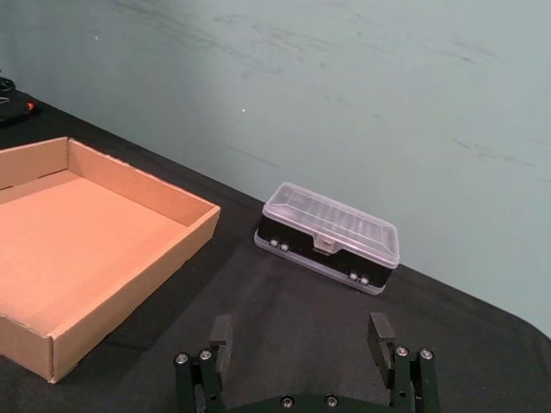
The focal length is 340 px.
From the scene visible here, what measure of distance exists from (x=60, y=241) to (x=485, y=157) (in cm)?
64.9

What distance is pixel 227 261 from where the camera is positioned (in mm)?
346

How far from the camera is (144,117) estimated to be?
821 mm

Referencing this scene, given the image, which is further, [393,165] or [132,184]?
[393,165]

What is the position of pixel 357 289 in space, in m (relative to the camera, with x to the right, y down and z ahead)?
(0.091, 0.090, 0.371)

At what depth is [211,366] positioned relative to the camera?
0.426 ft

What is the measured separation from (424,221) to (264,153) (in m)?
0.360

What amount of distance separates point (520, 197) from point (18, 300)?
0.722m

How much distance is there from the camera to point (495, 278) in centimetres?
66.5

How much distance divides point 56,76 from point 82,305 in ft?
2.825

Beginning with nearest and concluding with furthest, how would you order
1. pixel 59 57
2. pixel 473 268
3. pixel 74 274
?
pixel 74 274, pixel 473 268, pixel 59 57

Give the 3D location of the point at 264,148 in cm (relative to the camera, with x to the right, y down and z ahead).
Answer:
(-2.2, -12.8, 74.0)

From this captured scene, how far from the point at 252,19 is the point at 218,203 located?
0.420m

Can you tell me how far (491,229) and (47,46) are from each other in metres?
1.100

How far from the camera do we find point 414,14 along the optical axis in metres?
0.558

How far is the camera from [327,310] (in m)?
0.328

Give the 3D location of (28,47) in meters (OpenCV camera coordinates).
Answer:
(-0.637, -0.414, 0.870)

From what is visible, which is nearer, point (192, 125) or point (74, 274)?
point (74, 274)

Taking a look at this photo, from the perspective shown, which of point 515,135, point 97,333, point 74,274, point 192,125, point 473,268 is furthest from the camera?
point 192,125

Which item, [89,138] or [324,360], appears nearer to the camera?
[324,360]

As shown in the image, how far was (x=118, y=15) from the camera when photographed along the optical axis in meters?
0.749

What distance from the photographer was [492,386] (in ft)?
1.017

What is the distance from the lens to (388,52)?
59.1cm
